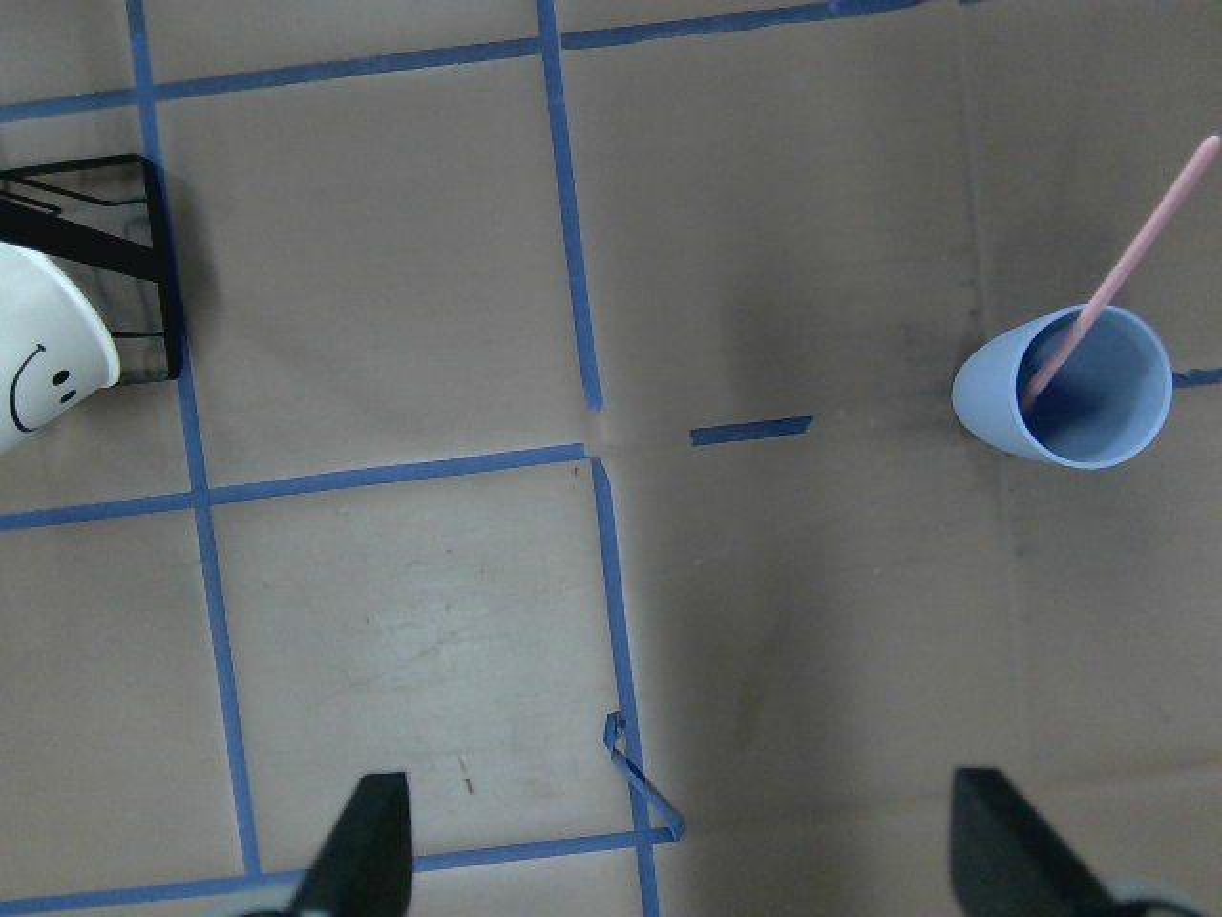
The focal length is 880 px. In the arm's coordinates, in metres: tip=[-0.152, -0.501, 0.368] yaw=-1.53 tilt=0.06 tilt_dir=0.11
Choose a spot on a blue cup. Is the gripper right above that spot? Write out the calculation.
Blue cup: pixel (1104, 405)
Going straight down, the gripper lands at: (640, 530)
Offset right in the image ≈ 0.242 m
Offset up in the image ≈ 0.072 m
Image right, in the arm's axes = (cos(yaw), sin(yaw)) = (cos(-1.53), sin(-1.53)) = (0.041, -0.999)
Image up, in the arm's axes = (-sin(yaw), cos(yaw)) = (0.999, 0.041)
Move = offset right × image right + offset up × image up = 0.242 × (0.041, -0.999) + 0.072 × (0.999, 0.041) = (0.082, -0.239) m
Target = tip + move = (-0.152, -0.501) + (0.082, -0.239) = (-0.070, -0.740) m
Length of the move = √(0.082² + (-0.239)²) = 0.253 m
Lined up (within 0.02 m)? 0.253 ≥ 0.02, so no
